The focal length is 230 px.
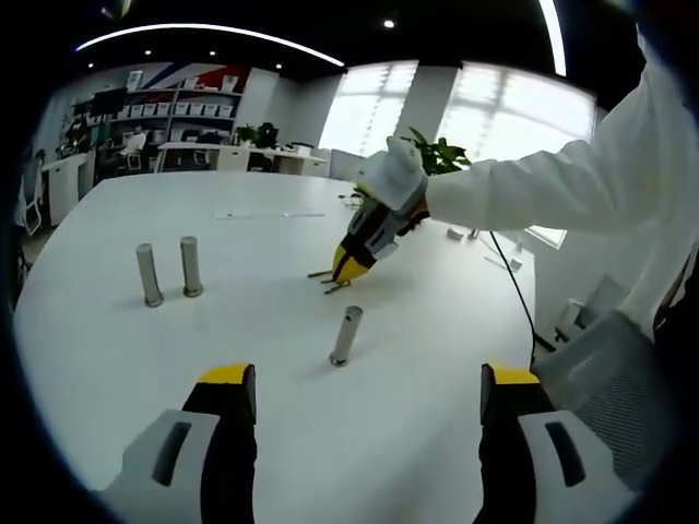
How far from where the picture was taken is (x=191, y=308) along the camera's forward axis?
193 mm

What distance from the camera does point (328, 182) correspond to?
45.52 inches

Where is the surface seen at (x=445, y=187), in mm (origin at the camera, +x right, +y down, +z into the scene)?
(103, -101, 270)

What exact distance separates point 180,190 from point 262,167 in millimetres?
3810

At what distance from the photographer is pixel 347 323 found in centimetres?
18.3

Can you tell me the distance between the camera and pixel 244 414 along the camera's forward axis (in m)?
0.07

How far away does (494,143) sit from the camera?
6.413 feet

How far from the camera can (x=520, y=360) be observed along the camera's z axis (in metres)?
0.28

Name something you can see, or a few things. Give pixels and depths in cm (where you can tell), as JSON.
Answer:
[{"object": "curved light strip", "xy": [209, 26]}, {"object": "leafy plant", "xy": [437, 153], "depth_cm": 81.3}]

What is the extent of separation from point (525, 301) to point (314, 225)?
1.910 ft

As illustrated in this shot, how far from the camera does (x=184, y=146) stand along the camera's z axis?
6.375 ft

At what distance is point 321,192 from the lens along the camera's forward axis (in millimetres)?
871

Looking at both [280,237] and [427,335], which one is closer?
[427,335]

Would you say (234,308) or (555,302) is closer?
(234,308)

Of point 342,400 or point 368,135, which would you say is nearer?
point 342,400

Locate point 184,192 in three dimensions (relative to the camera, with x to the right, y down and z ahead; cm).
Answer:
(-50.3, -20.6, 47.6)

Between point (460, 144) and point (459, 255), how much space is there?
2.23 metres

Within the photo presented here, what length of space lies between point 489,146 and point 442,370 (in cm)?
260.1
